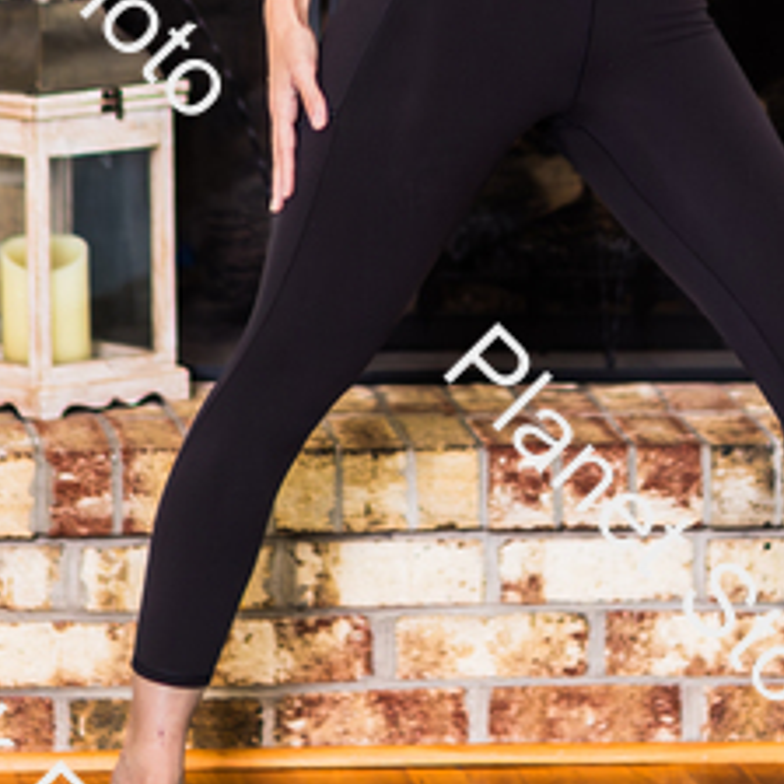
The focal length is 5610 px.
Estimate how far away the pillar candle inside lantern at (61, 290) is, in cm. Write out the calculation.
Edge pixels: (55, 235), (55, 362)
Physical span: about 11.8 cm
Span in the image = 362 - 235 = 127 px
Distance = focal length * physical span / span in the image = 5610 * 11.8 / 127 = 521.2 cm
